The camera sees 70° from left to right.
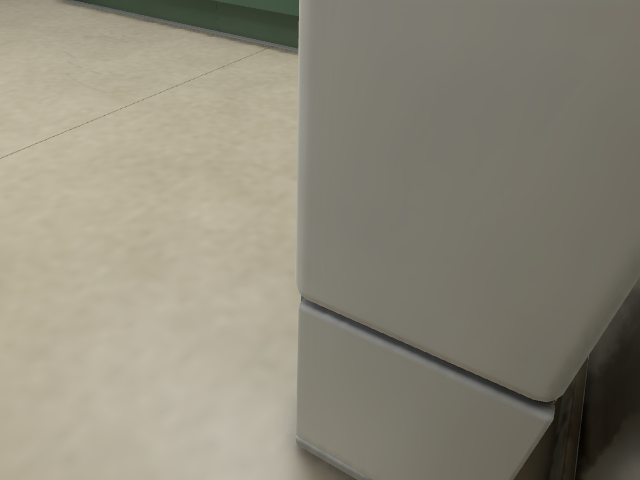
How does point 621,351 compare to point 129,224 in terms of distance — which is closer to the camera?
point 621,351

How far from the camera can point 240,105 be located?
1443 mm

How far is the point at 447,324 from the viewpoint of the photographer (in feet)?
1.142

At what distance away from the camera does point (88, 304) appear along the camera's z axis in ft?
2.505

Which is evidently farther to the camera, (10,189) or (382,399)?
(10,189)

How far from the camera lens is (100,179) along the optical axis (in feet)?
3.504

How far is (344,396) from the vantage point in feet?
1.547

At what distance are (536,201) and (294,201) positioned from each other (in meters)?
0.792

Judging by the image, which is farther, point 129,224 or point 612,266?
point 129,224

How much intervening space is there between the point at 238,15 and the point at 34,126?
3.430ft

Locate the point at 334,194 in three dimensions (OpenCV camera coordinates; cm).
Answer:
(1.1, -3.3, 33.5)

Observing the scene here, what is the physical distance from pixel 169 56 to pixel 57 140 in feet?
2.440

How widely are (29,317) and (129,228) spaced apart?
0.256 m

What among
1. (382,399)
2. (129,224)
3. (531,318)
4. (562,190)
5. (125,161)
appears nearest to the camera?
(562,190)

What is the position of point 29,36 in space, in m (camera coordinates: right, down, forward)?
(-1.213, -0.849, 1.911)

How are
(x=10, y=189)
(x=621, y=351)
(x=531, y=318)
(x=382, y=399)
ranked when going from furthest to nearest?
1. (x=10, y=189)
2. (x=621, y=351)
3. (x=382, y=399)
4. (x=531, y=318)

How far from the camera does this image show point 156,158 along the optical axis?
3.794ft

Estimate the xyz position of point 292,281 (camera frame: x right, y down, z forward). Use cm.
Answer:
(-5.0, 7.5, 82.8)

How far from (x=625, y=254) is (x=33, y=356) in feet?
2.455

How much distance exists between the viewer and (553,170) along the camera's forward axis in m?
0.250

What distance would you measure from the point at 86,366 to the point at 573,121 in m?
0.687

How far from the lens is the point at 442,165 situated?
281 mm

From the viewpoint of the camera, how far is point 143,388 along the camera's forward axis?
645 mm
